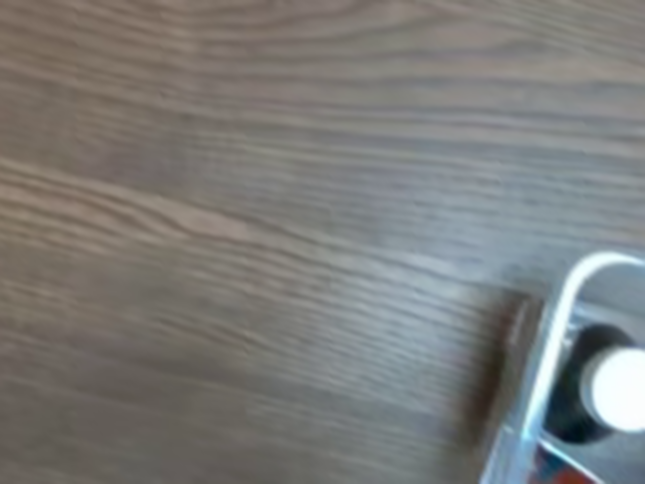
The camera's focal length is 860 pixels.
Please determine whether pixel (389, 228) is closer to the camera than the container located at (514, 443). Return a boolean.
False
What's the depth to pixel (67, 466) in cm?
40.1 centimeters
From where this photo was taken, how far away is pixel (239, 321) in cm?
40.9 centimeters
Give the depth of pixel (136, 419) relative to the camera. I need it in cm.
40.4 centimeters
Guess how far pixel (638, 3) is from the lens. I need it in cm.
42.7 centimeters
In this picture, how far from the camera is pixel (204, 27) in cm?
42.4 centimeters
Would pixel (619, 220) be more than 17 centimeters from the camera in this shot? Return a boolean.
True
